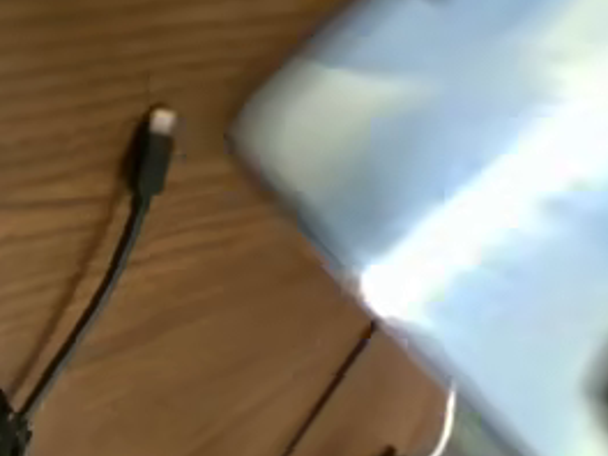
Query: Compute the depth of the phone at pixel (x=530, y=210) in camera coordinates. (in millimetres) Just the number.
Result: 124
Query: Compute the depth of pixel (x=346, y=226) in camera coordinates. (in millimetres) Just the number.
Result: 115
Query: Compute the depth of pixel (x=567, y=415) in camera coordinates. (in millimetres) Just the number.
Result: 145
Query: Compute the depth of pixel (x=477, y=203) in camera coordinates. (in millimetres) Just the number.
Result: 120
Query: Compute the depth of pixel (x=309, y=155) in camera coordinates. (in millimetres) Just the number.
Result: 110
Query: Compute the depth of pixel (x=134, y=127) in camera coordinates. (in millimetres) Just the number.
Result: 242
